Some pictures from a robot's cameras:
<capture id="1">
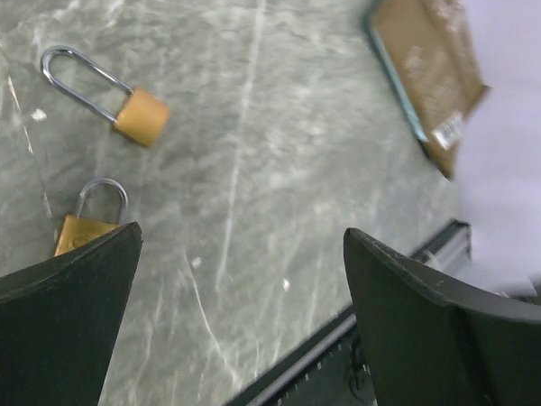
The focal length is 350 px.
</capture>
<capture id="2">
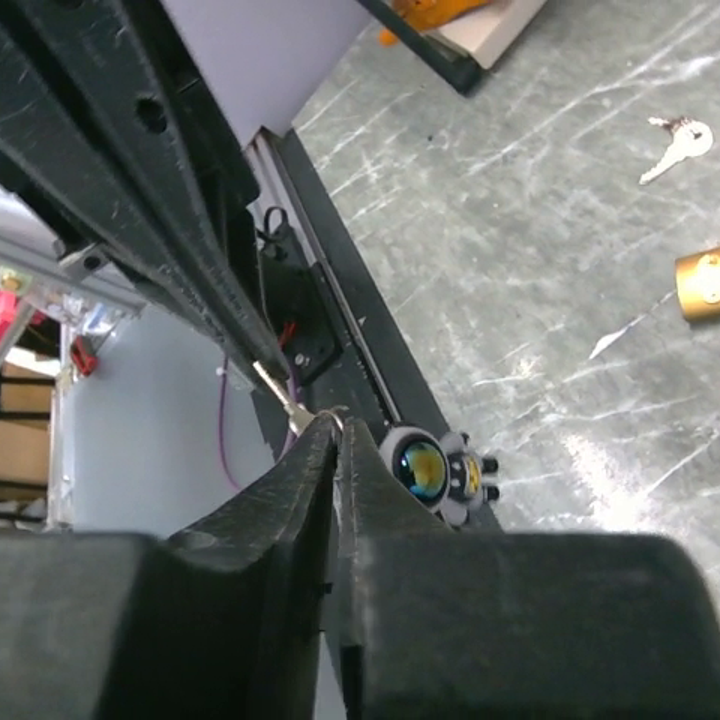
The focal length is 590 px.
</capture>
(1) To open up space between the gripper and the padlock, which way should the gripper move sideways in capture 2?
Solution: left
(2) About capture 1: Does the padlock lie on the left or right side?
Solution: left
